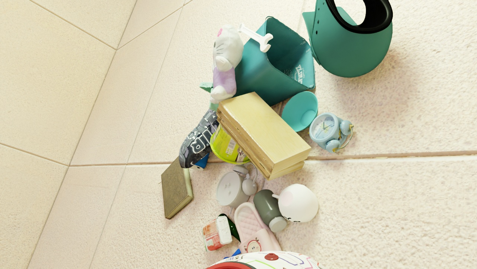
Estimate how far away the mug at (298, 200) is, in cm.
83.2
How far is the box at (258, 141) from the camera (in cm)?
91.3
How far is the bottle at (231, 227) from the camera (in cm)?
98.1
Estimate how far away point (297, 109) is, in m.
0.914
